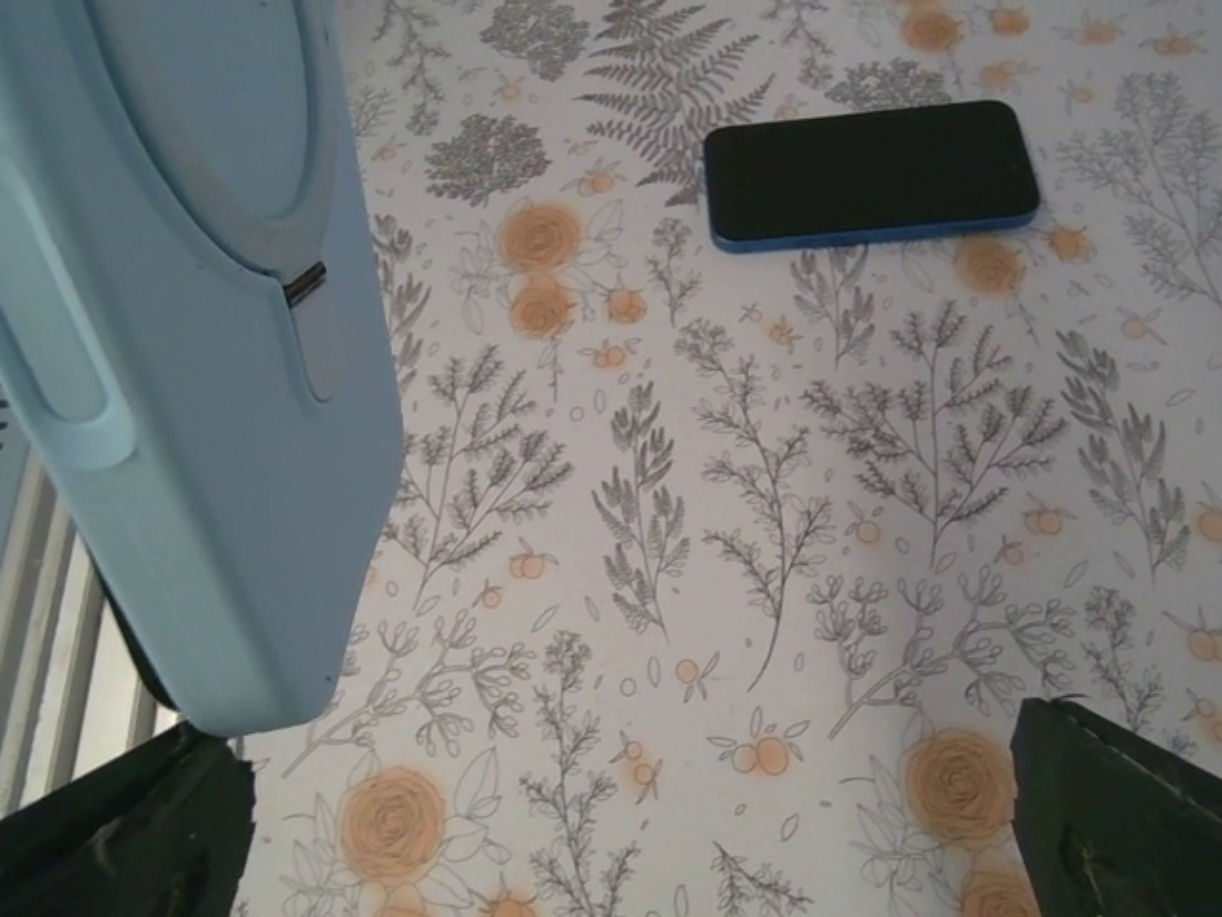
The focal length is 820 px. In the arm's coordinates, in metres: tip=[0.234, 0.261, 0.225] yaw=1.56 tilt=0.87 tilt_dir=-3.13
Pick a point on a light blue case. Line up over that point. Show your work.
Light blue case: at (117, 132)
Spot straight below the gripper: (659, 811)
Error right in the image ≈ -0.040 m
Error up in the image ≈ 0.044 m
Image right, in the arm's axes = (cos(yaw), sin(yaw)) = (cos(1.56), sin(1.56)) = (0.011, 1.000)
Image up, in the arm's axes = (-sin(yaw), cos(yaw)) = (-1.000, 0.011)
Move = error right × image right + error up × image up = -0.040 × (0.011, 1.000) + 0.044 × (-1.000, 0.011) = (-0.044, -0.040) m
New position = tip + move = (0.234, 0.261) + (-0.044, -0.040) = (0.190, 0.221) m
Distance to move = √((-0.044)² + (-0.040)²) = 0.059 m
Lined up before the move (within 0.02 m)? 0.059 ≥ 0.02, so no
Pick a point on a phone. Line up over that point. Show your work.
Phone: at (909, 172)
Spot straight below the gripper: (659, 811)
Error right in the image ≈ 0.119 m
Error up in the image ≈ 0.269 m
Image right, in the arm's axes = (cos(yaw), sin(yaw)) = (cos(1.56), sin(1.56)) = (0.011, 1.000)
Image up, in the arm's axes = (-sin(yaw), cos(yaw)) = (-1.000, 0.011)
Move = error right × image right + error up × image up = 0.119 × (0.011, 1.000) + 0.269 × (-1.000, 0.011) = (-0.268, 0.122) m
New position = tip + move = (0.234, 0.261) + (-0.268, 0.122) = (-0.034, 0.383) m
Distance to move = √((-0.268)² + 0.122²) = 0.294 m
Lined up before the move (within 0.02 m)? 0.294 ≥ 0.02, so no
